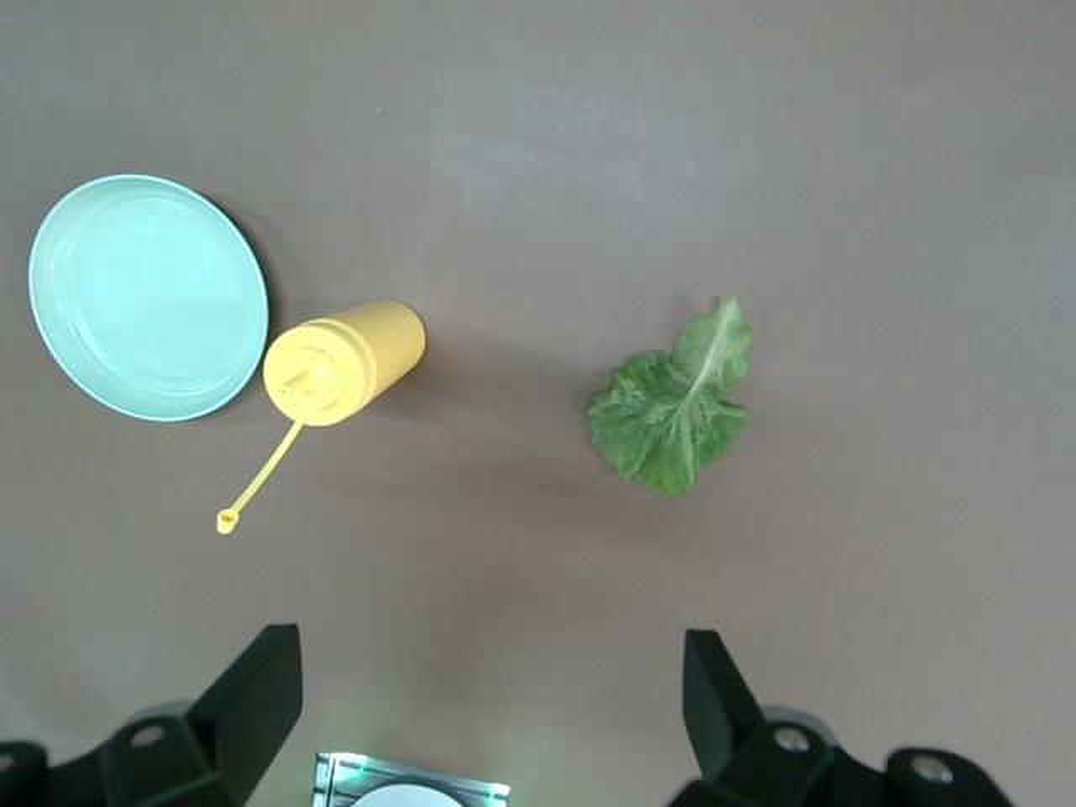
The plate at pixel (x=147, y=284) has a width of 0.201m.
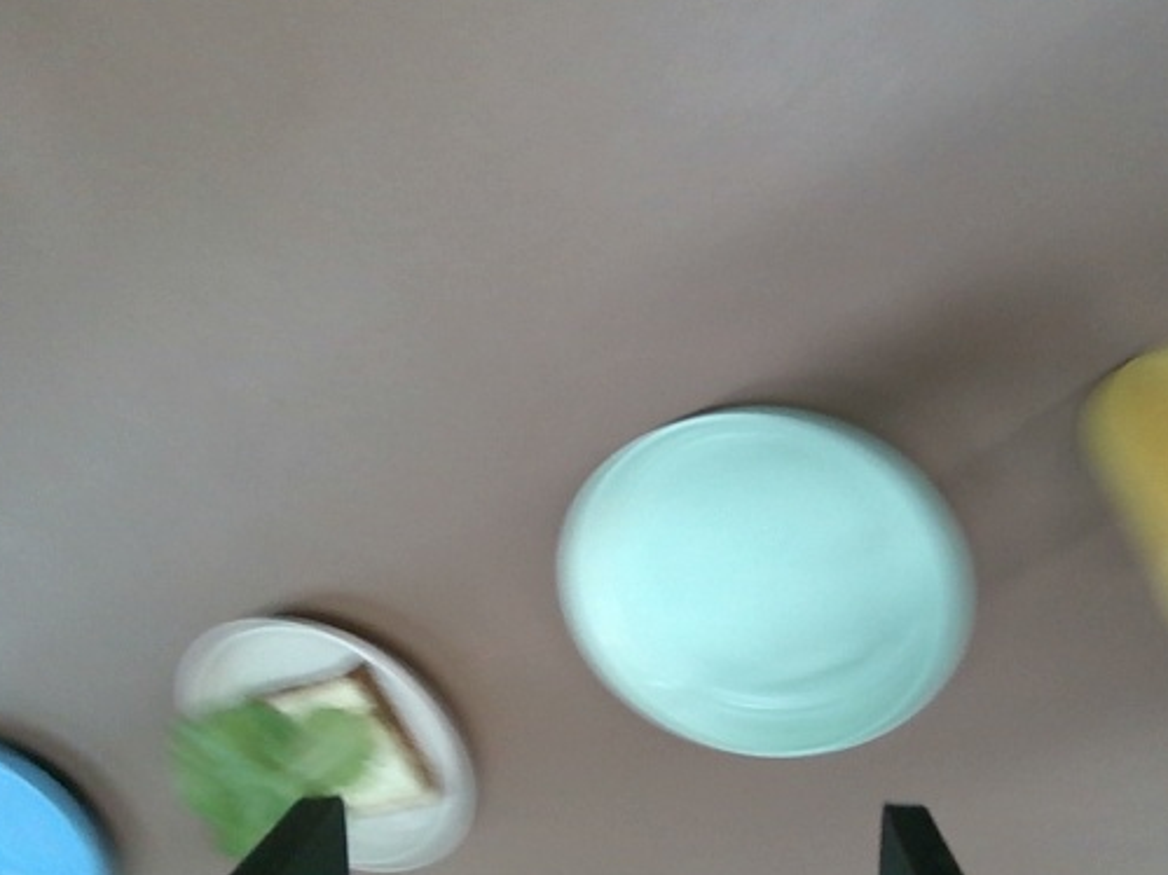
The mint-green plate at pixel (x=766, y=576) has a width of 0.211m.
